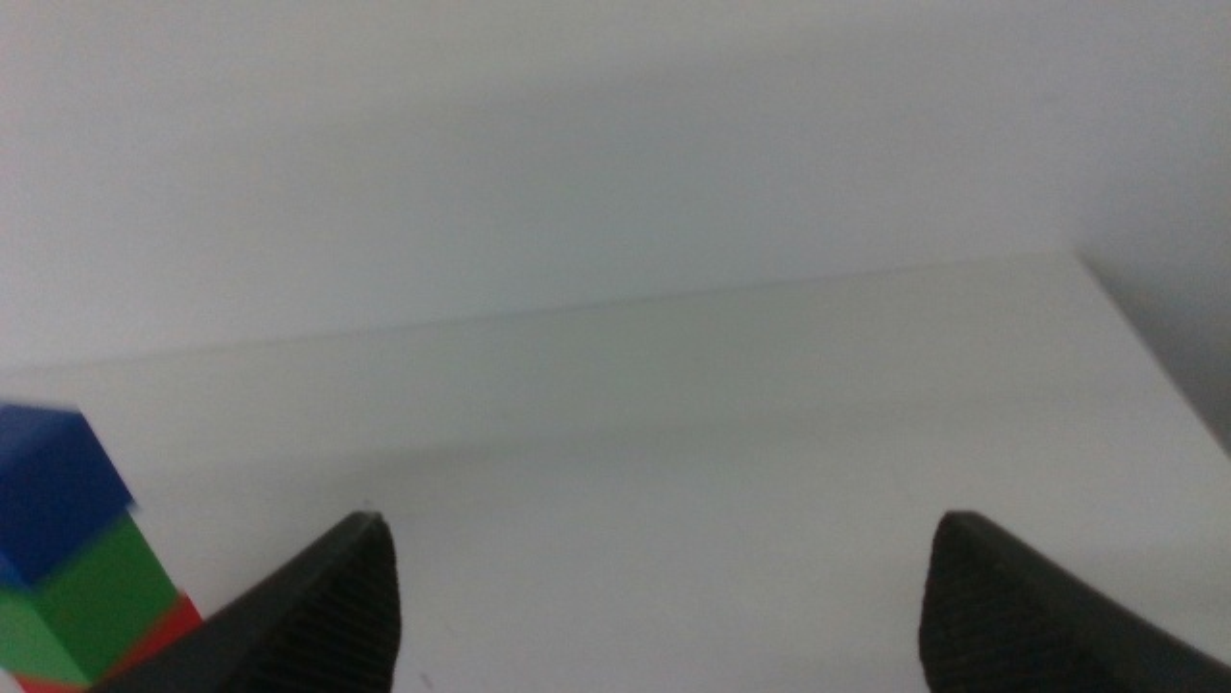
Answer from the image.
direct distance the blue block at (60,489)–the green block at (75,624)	2.2 inches
